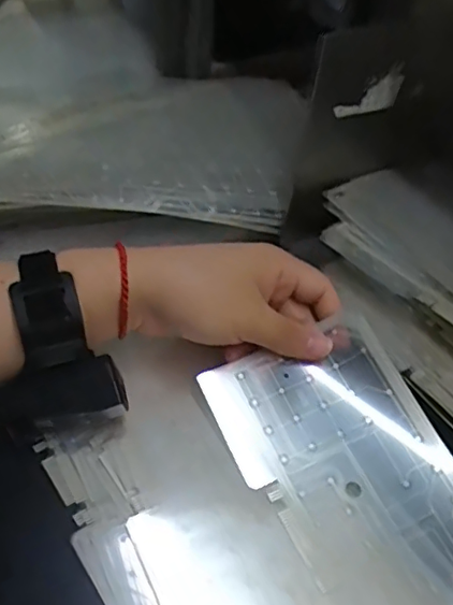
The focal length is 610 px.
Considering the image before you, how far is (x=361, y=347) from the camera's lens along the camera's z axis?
37.8 centimetres

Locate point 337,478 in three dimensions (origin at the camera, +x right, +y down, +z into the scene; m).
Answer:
(0.063, 0.100, 0.348)

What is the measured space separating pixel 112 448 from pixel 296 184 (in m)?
0.237

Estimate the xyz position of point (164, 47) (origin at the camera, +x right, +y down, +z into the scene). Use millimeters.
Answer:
(-69, -280, 670)

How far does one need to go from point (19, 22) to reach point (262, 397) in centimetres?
69.3

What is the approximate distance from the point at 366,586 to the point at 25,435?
0.669ft

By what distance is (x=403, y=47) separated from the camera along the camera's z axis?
0.428m

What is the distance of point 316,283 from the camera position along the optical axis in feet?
1.271

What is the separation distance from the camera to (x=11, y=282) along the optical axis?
0.338 m

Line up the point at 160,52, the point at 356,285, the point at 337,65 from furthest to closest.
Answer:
the point at 160,52 → the point at 356,285 → the point at 337,65

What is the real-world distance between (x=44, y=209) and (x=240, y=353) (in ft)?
0.594

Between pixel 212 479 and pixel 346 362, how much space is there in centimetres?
11.0

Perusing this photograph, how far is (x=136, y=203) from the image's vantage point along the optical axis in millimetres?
450

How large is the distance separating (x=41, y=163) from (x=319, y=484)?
1.033 feet

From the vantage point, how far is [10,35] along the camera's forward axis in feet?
2.707

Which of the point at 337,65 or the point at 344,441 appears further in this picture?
the point at 337,65

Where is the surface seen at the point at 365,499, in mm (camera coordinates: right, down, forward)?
(77, 110, 343)

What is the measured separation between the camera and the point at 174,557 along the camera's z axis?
0.313m

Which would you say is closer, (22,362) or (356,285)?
(22,362)

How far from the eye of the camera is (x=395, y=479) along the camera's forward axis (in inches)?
13.77

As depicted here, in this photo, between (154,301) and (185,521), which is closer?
(185,521)

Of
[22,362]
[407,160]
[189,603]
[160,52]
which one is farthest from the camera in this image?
[160,52]

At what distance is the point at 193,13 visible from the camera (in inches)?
23.05
